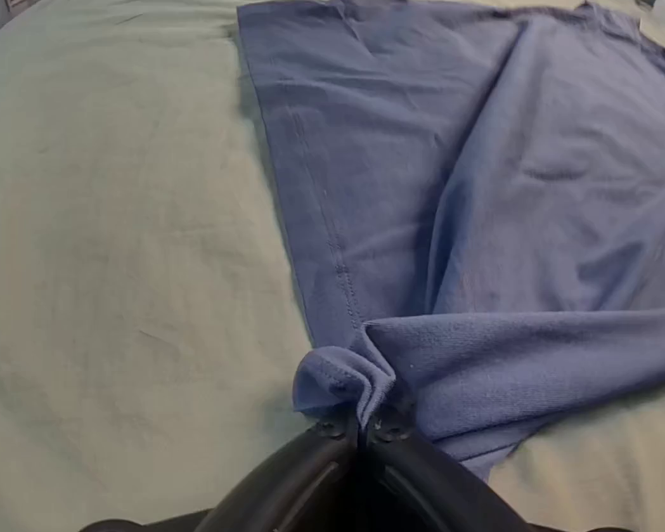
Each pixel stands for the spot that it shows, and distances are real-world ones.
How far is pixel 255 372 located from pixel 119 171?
0.14m

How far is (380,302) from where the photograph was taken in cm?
13.7

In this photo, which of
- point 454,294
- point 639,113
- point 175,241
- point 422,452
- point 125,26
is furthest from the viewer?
point 125,26

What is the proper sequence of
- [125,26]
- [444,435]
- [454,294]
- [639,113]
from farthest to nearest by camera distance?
[125,26], [639,113], [454,294], [444,435]

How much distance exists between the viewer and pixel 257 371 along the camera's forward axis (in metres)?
0.12

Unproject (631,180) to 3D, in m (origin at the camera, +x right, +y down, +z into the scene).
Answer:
(0.191, -0.054, 0.173)

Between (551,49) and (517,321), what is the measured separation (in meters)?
0.30

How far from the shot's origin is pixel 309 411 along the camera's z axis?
114 mm

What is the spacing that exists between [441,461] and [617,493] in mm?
101

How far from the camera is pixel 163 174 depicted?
0.574 feet

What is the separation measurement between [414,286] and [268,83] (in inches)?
6.34

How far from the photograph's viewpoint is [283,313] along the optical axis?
0.13 m

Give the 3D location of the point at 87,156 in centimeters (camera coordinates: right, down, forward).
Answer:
(-15.6, -6.5, 18.8)

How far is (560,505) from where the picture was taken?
95 mm

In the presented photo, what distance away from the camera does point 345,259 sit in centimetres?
14.6

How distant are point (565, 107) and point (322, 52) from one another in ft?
0.60

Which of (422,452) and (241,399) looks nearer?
(422,452)

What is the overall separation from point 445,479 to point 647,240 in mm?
180

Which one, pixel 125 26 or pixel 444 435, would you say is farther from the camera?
pixel 125 26

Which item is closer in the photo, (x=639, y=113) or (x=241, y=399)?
(x=241, y=399)

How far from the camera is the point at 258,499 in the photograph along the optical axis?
6.3 cm

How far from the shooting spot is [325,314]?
0.443 ft

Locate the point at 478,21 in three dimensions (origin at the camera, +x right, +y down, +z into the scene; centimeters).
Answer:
(14.1, -24.7, 28.5)
